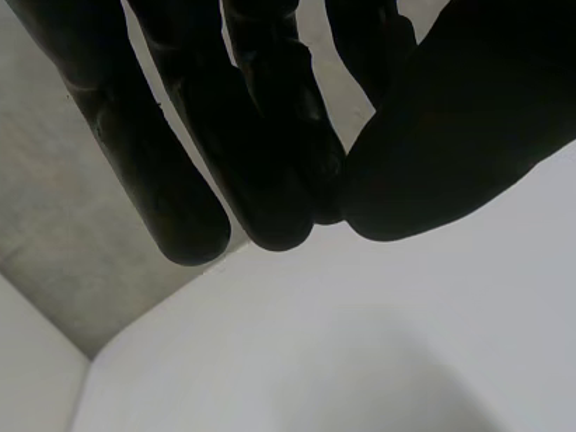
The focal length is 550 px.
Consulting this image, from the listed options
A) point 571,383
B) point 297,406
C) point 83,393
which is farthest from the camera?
point 83,393

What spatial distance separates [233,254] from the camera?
623 millimetres

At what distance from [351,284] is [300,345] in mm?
68

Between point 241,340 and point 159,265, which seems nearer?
point 241,340

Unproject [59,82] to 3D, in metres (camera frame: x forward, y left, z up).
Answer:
(0.570, 0.222, 0.130)

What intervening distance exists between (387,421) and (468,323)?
0.080 metres

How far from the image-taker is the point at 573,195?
36.5 cm

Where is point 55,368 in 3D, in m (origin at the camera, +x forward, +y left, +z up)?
(0.563, 0.233, -0.154)

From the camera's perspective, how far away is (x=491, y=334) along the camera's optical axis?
304 millimetres

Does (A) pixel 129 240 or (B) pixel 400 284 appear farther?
(A) pixel 129 240

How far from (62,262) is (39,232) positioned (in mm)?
40

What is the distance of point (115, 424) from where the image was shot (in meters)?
0.462

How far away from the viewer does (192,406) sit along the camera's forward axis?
40.9 cm

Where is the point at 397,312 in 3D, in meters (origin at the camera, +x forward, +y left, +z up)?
(0.369, -0.075, -0.066)

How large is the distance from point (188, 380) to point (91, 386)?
17.1 centimetres

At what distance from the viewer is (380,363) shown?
0.332 meters

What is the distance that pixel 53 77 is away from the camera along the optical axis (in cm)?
56.8

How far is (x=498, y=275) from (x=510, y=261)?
0.014m

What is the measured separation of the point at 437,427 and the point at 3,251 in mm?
508

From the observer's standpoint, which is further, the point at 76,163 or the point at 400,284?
the point at 76,163

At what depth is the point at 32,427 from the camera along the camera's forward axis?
476mm

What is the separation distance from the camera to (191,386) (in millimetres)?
437

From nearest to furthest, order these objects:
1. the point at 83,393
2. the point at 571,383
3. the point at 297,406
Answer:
the point at 571,383, the point at 297,406, the point at 83,393
